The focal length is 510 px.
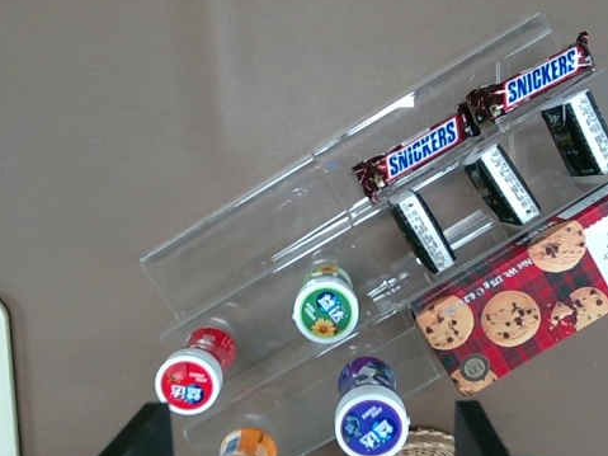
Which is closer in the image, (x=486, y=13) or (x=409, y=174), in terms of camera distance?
(x=409, y=174)

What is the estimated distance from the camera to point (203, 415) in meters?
0.527

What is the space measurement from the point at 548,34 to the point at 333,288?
0.385 meters

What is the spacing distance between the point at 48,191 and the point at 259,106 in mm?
258

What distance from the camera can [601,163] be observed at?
0.407 metres

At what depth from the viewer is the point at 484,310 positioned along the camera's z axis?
41.5cm

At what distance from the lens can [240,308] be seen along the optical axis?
1.959 feet

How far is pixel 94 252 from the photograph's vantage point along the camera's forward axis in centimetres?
60.9

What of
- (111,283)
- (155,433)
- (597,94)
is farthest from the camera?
(111,283)

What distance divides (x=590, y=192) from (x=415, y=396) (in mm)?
321

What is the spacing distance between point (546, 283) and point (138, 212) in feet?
1.448

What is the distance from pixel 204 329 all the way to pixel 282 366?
12.3 centimetres

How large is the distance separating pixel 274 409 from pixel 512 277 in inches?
10.87

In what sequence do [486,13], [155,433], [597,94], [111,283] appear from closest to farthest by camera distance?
1. [155,433]
2. [597,94]
3. [486,13]
4. [111,283]

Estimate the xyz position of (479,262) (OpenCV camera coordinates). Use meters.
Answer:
(0.162, 0.032, 0.455)

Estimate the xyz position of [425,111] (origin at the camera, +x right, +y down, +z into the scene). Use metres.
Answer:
(0.137, -0.132, 0.560)

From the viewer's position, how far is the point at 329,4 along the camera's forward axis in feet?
1.837

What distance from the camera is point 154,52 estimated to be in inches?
22.90

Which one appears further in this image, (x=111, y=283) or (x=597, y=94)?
(x=111, y=283)

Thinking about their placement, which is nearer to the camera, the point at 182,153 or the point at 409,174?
the point at 409,174

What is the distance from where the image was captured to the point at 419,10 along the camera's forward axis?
553 millimetres

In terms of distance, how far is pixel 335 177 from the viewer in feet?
1.900

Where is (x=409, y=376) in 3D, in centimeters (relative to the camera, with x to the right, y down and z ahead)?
(10.4, 14.8, 49.1)
